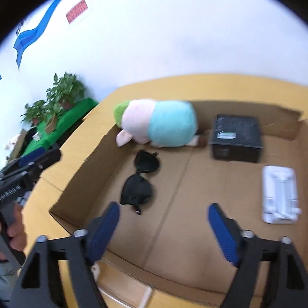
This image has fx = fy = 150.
Is it the case that the black carton at [235, 138] lies farther from the camera than the plush pig at [158, 122]?
Answer:
no
The white flat pack at [279, 194] closer than 290 mm to the lens?
Answer:
yes
Tell me the distance from the camera to the spot at [72, 183]. [mm]
Answer:
Depth: 253 mm.
What distance separates the spot at [239, 262] from the camera, in mm?
Answer:
It's roughly 48 mm from the lens.
Please determine whether the spot at [206, 65] is closer to the camera than the open cardboard box at [210, 239].
Answer:
no
Of the spot at [76, 141] and the spot at [200, 162], which lies nearer to the camera?
Answer:
That would be the spot at [200, 162].
Distance of the spot at [171, 168] from the lens, in mm?
Answer:
Roughly 302 mm.
